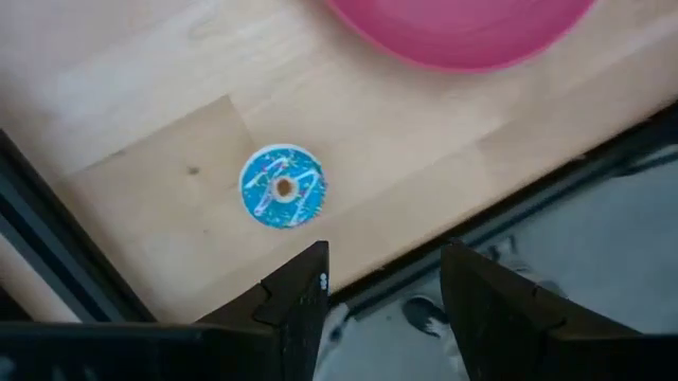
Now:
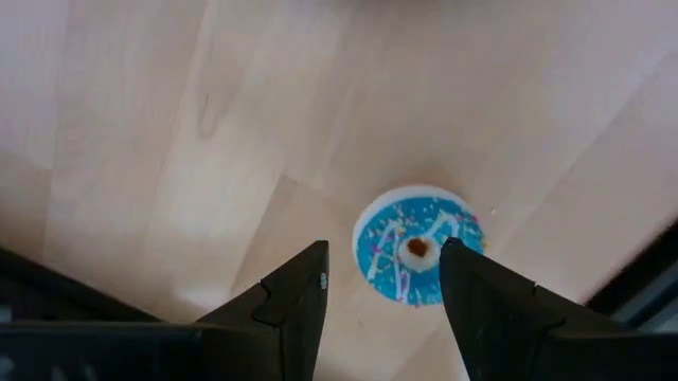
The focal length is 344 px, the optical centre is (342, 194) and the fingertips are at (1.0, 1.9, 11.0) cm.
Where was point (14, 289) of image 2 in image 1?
out of view
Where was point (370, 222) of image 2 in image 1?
[270, 150]
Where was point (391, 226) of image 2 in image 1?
[281, 159]
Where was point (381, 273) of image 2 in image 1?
[257, 186]
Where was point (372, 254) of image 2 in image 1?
[259, 171]
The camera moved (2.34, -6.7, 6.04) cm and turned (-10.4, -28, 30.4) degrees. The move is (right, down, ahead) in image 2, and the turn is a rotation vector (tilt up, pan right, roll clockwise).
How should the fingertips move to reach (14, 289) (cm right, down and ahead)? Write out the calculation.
In image 1: out of view, so can't triangulate
Depth by eye: about 17.5 cm
Right of the camera: about -16.9 cm
Down from the camera: about 4.9 cm
Offset = (right, down, depth) - fingertips = (-16.9, 4.9, 17.5) - (1.0, 1.9, 11.0) = (-17.9, 3.0, 6.5) cm
Would the fingertips close on that exact spot? no
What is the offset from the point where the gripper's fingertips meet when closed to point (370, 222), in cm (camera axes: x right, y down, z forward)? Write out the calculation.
In image 1: (270, 150)
Lens distortion: small
Without the rotation = (270, 150) rotated by (10.4, 28, -30.4) degrees = (404, 85)
Parallax in y = 85 - 222 = -137 px
Pixels from centre = 85 - 194 = -109 px
Depth = (focal length * move down - pixels from centre * move ahead) / parallax = (344 * (-6.7) - (-109) * 6.04) / (-137) = (-2304.8 - (-658.36)) / (-137) = -1646.44 / (-137) = 12.0 cm
Right of the camera = (x - centre x) * depth / focal length = (370 - 342) * 12.0 / 344 = 1.0 cm
Down from the camera = (y - centre y) * depth / focal length = (222 - 194) * 12.0 / 344 = 1.0 cm
Offset = (right, down, depth) - fingertips = (1.0, 1.0, 12.0) - (1.0, 1.9, 11.0) = (0.0, -0.9, 1.0) cm
Would the fingertips close on that exact spot? maybe
